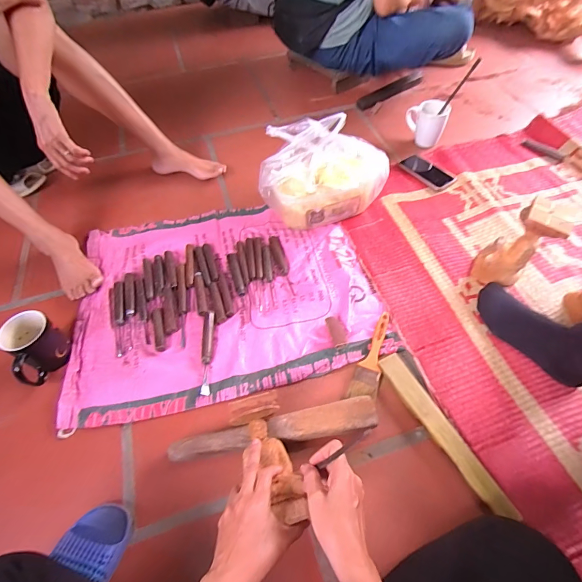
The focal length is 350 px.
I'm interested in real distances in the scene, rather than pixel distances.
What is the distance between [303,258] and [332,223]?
144mm

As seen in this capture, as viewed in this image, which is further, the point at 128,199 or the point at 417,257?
the point at 128,199

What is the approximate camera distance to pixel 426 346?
2.159ft

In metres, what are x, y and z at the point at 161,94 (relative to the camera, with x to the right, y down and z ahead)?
(-0.440, -0.668, 1.190)

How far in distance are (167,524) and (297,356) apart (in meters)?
0.325

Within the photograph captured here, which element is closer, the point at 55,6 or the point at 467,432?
the point at 467,432

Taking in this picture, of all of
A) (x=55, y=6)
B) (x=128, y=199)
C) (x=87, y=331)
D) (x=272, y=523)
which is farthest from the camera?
(x=55, y=6)

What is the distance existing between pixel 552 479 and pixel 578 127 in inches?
41.03

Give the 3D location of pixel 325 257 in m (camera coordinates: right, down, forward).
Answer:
(0.077, -0.076, 0.789)

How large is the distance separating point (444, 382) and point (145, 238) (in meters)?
0.720

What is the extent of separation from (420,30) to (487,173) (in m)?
0.473

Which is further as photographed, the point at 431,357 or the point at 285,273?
the point at 285,273

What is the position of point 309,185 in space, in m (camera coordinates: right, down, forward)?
(0.042, -0.235, 0.783)

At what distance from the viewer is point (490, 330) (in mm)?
666

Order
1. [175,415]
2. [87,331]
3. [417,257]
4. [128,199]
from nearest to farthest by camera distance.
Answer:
[175,415], [87,331], [417,257], [128,199]

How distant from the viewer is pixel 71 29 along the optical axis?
6.040 ft

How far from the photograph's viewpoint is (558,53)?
136.2cm

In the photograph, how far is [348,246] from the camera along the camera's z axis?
0.809 metres

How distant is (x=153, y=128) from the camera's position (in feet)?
3.144

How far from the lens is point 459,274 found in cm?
74.8

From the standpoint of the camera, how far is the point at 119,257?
0.816 m

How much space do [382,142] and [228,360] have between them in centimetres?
84.0

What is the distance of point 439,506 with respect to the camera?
0.506m
